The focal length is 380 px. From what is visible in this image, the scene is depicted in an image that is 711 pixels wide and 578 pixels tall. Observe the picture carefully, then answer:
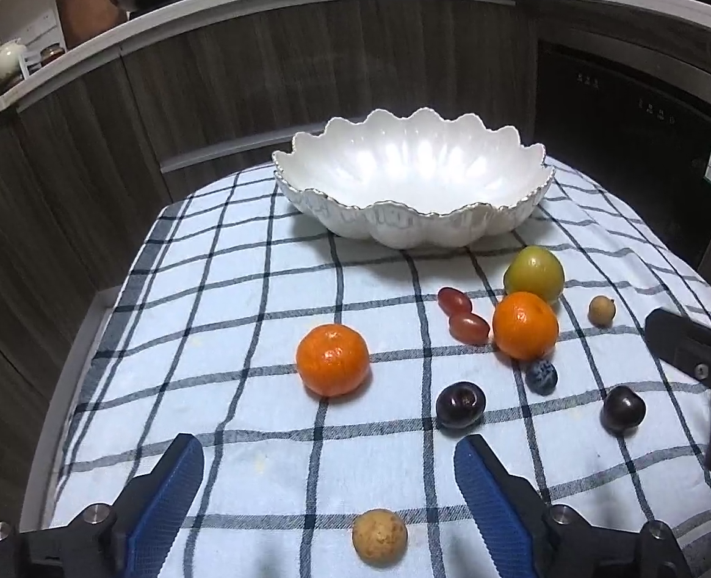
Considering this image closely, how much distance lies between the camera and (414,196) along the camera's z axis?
1.302 feet

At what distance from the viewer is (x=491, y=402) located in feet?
0.68

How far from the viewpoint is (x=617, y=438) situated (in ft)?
0.57

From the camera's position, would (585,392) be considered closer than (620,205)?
Yes

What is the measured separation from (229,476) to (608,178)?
844mm

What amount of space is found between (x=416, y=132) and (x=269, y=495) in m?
0.44

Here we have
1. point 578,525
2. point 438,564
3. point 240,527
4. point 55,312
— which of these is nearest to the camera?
point 578,525

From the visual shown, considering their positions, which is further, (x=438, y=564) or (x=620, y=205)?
(x=620, y=205)

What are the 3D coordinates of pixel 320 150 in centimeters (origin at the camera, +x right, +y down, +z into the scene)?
(-4.0, -16.7, 42.8)

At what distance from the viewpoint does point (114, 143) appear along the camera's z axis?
746 mm

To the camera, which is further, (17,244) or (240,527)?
(17,244)

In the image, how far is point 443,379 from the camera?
8.79 inches

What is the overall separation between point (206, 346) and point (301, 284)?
3.66 inches

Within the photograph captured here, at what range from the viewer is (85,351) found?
89.1cm

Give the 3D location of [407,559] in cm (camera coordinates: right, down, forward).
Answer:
(2.7, 12.5, 14.1)

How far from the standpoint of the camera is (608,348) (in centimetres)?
22.5

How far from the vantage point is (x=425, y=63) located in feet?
2.54

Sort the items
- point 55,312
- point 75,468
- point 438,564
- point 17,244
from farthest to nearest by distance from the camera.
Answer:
point 55,312 → point 17,244 → point 75,468 → point 438,564

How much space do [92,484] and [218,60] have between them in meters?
0.84

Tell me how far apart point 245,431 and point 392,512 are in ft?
0.33

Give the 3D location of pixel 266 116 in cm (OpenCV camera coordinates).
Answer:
(-20.1, -41.4, 80.8)

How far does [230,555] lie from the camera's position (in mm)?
145

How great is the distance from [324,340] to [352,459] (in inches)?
2.73
